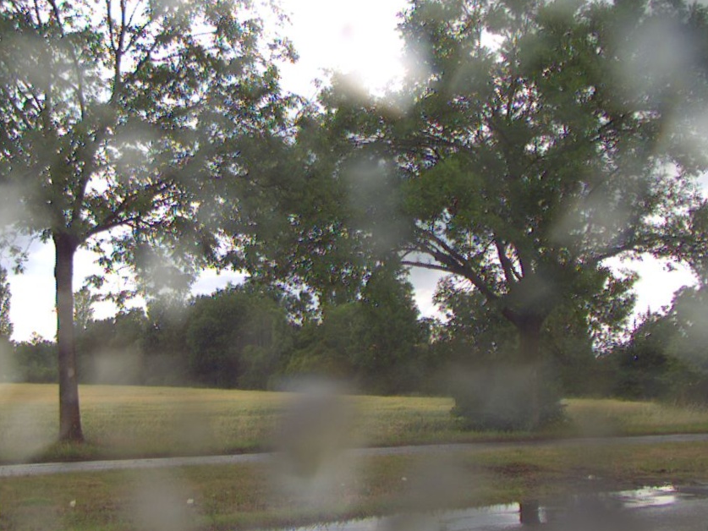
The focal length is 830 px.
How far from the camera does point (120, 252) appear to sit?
19.2 m

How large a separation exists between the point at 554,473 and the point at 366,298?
902 cm

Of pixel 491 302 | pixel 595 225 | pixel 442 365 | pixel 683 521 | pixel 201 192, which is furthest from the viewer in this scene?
pixel 442 365

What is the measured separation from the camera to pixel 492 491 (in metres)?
10.6

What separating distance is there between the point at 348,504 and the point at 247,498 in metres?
1.48

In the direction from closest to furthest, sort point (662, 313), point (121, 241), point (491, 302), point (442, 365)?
point (121, 241) < point (491, 302) < point (662, 313) < point (442, 365)

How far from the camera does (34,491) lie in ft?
31.0

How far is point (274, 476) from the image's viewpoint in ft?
38.5

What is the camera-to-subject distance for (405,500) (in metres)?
9.68

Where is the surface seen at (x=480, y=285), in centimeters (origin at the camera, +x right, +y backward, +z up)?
(344, -2463, -59)

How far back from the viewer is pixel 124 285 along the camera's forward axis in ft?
63.6

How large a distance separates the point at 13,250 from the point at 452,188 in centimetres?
1083

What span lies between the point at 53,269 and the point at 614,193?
17365mm

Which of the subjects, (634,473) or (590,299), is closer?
(634,473)

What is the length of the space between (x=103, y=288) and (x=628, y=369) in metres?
62.8

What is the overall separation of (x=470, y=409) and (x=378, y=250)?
17.4 feet

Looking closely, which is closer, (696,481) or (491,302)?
(696,481)

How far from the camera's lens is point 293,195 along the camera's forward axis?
17.4 metres

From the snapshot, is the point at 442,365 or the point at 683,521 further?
the point at 442,365

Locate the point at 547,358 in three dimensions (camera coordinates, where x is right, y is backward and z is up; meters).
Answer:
(15.70, -73.51, -7.56)

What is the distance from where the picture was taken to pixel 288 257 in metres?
23.1

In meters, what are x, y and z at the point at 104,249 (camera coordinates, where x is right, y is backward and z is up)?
(-5.80, -18.91, 0.41)

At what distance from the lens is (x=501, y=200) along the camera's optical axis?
22.9 metres
